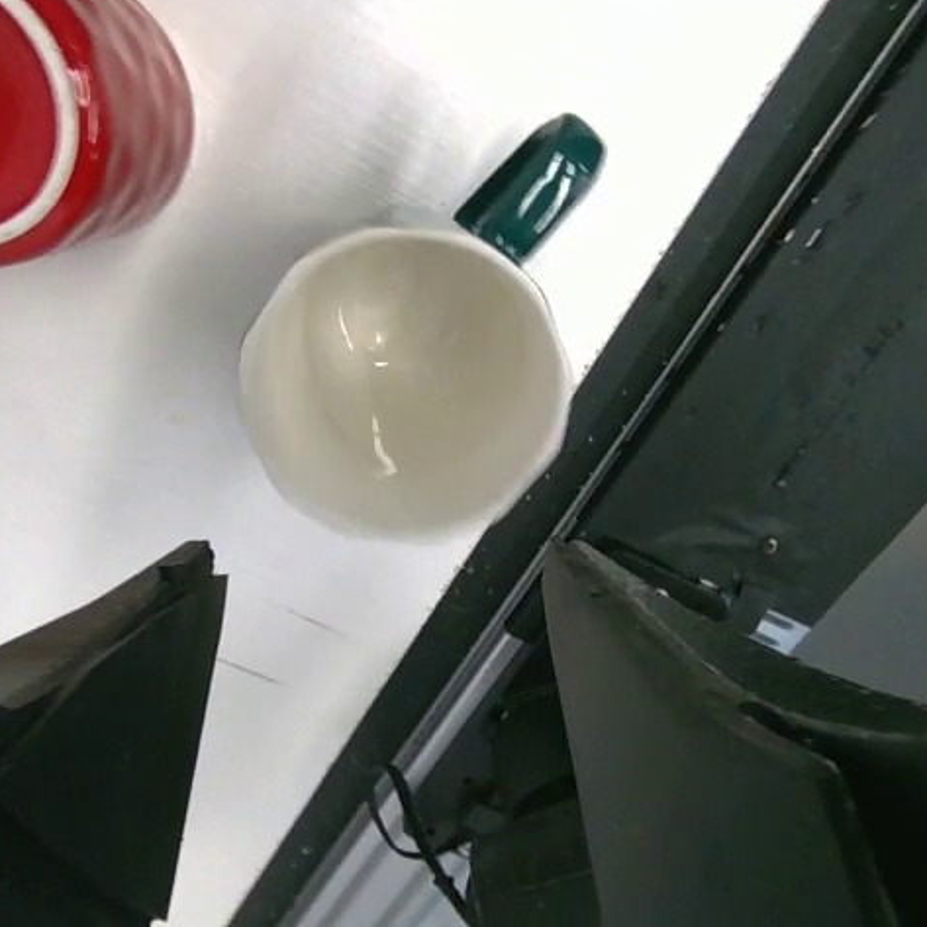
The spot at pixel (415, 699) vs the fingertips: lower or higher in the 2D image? Lower
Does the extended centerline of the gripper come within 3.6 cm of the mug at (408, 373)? No
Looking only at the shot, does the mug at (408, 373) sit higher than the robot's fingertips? Yes
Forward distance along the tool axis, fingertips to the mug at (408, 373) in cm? Roughly 14.3 cm
